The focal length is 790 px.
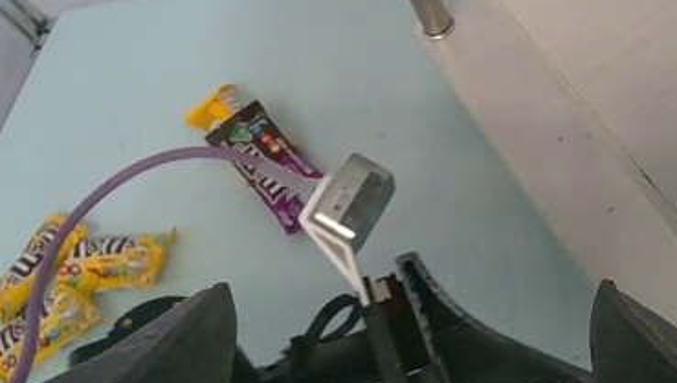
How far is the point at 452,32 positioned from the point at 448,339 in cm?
40.0

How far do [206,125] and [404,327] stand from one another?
0.514 m

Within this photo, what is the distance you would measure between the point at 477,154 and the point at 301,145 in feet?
0.603

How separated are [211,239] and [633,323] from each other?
669mm

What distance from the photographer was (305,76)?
0.830 m

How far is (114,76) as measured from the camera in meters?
0.968

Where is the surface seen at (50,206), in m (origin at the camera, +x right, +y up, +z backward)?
(-0.309, -0.017, -0.890)

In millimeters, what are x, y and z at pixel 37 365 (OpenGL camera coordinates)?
(-281, -165, -769)

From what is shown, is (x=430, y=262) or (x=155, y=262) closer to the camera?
(x=430, y=262)

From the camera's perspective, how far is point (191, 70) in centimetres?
91.4

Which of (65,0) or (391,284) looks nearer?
(391,284)

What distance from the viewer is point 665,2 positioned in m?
0.252

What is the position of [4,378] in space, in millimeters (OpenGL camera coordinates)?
(-310, -176, -767)

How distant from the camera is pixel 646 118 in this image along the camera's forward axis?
0.763ft

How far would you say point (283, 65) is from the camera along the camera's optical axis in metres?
0.854

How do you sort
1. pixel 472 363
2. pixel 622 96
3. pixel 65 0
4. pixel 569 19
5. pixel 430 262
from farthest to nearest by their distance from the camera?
pixel 65 0
pixel 430 262
pixel 472 363
pixel 569 19
pixel 622 96

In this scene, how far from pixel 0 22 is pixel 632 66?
1042 mm

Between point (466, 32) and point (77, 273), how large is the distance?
0.434 metres

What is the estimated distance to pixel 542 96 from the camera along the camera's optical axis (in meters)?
0.611

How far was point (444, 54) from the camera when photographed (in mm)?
679

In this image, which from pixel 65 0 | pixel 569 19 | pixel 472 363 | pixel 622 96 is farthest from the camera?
pixel 65 0

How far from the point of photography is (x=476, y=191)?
2.187ft
